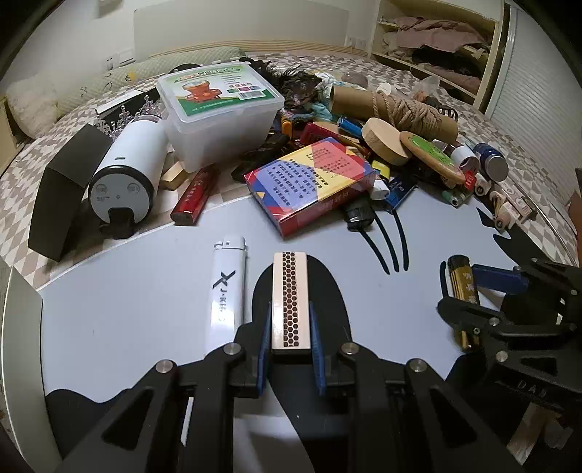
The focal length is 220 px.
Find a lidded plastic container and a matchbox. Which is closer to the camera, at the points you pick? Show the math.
Lidded plastic container: pixel (218, 109), depth ~ 14.2 cm
Matchbox: pixel (291, 302), depth ~ 10.9 cm
Comparison: 10.9 < 14.2
Answer: matchbox
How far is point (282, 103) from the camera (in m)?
0.172
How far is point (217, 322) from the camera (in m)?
0.111
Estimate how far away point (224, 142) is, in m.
0.175
